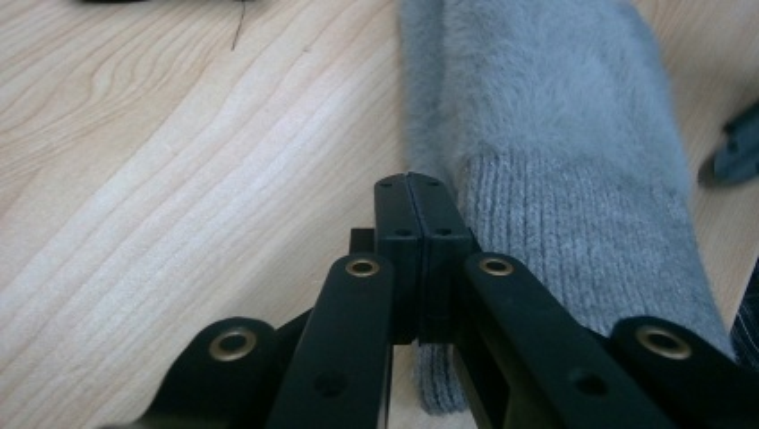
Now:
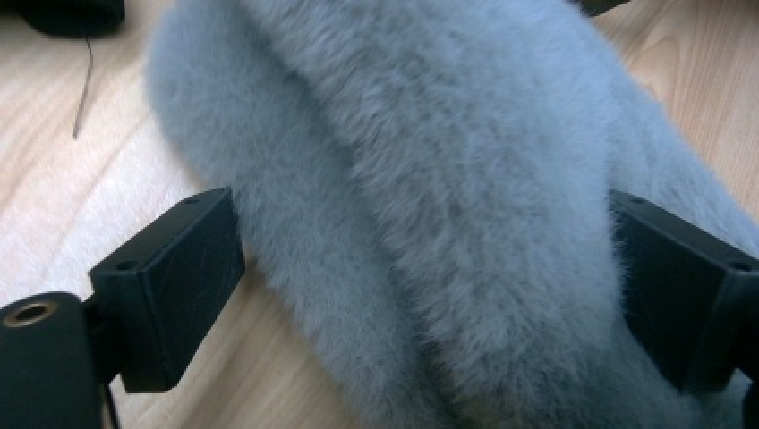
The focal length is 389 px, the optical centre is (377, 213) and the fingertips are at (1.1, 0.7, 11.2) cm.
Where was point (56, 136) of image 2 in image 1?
[222, 49]
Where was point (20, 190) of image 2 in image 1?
[203, 74]
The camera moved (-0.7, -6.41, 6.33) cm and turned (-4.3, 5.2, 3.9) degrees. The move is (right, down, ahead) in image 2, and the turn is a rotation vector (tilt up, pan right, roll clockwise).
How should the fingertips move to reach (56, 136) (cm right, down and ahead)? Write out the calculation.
In image 1: (222, 49)
Lens distortion: small
Corrected for the turn = (222, 49) rotated by (4.3, -5.2, -3.9) degrees = (160, 18)
Parallax in y = 18 − 136 = -118 px
Pixels from centre = 18 − 213 = -195 px
Depth = (focal length × move down − pixels from centre × move ahead) / parallax = (389 × (-6.41) − (-195) × 6.33) / (-118) = (-2493.49 − (-1234.35)) / (-118) = -1259.14 / (-118) = 10.7 cm
Right of the camera ≈ -9.0 cm
Down from the camera ≈ -2.1 cm
From the fingertips = (right, down, depth) − fingertips = (-9.0, -2.1, 10.7) − (1.1, 0.7, 11.2) = (-10.1, -2.8, -0.5) cm
If I closed now, would that point be between the fingertips? no
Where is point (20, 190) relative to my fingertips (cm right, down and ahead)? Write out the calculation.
In image 1: (203, 74)
Lens distortion: small
Corrected for the turn = (203, 74) rotated by (4.3, -5.2, -3.9) degrees = (142, 47)
Parallax in y = 47 − 190 = -143 px
Pixels from centre = 47 − 213 = -166 px
Depth = (focal length × move down − pixels from centre × move ahead) / parallax = (389 × (-6.41) − (-166) × 6.33) / (-143) = (-2493.49 − (-1050.78)) / (-143) = -1442.71 / (-143) = 10.1 cm
Right of the camera = (x − centre x) × depth / focal length = (20 − 377) × 10.1 / 389 = -9.3 cm
Down from the camera = (y − centre y) × depth / focal length = (190 − 213) × 10.1 / 389 = -0.6 cm
From the fingertips = (right, down, depth) − fingertips = (-9.3, -0.6, 10.1) − (1.1, 0.7, 11.2) = (-10.4, -1.3, -1.1) cm
If I closed now, would that point be between the fingertips? no
